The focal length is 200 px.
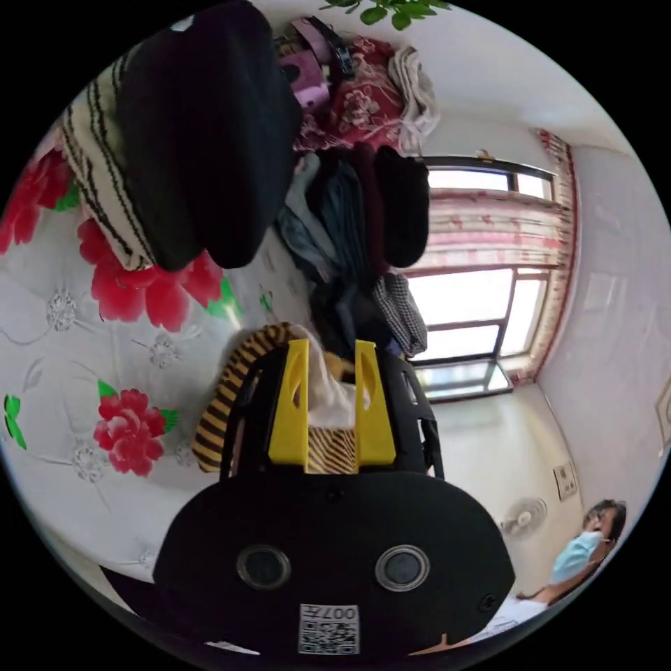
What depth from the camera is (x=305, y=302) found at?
542 mm

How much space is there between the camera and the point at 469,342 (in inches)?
77.59

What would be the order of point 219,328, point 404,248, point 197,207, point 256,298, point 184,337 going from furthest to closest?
point 404,248, point 256,298, point 219,328, point 184,337, point 197,207

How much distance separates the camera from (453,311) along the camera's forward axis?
5.657 feet

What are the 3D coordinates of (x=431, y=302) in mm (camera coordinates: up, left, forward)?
(365, -868, 1691)

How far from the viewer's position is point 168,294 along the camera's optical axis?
159 mm

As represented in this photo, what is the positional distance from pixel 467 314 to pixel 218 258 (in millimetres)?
2127

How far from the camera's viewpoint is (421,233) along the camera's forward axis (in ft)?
1.253

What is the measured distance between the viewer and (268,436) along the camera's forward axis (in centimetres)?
6.6

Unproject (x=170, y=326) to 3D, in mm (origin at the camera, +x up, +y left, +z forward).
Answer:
(16, 177, 162)

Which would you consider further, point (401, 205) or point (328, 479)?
point (401, 205)

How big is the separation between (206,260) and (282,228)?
0.747 ft

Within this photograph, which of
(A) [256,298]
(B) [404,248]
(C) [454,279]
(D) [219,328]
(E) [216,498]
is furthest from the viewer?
(C) [454,279]

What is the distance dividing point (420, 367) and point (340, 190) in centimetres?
236.2

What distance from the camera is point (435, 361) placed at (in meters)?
2.256

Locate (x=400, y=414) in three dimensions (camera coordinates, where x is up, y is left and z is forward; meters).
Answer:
(-0.030, -0.026, 0.076)

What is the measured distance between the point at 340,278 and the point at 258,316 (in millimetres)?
324

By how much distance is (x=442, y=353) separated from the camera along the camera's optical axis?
7.094ft

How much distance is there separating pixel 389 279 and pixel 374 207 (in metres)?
0.214

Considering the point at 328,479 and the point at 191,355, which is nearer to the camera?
the point at 328,479

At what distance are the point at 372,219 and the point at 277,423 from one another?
1.439 ft

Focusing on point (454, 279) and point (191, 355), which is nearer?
point (191, 355)

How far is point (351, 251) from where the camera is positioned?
460 mm
